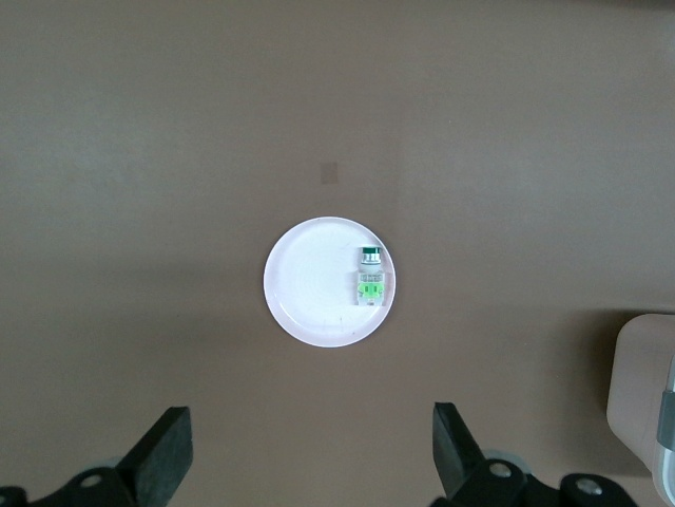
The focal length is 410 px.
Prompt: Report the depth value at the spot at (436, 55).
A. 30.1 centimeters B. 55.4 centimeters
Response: B.

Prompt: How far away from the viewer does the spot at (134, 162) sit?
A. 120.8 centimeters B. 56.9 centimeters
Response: B.

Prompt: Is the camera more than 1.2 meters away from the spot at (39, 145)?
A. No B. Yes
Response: A.

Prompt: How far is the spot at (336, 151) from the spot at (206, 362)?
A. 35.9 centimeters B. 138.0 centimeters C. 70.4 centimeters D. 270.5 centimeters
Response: A.

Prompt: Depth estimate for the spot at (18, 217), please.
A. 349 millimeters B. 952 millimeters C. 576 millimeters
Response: C.

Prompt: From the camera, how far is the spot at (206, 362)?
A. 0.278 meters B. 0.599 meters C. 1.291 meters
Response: B.

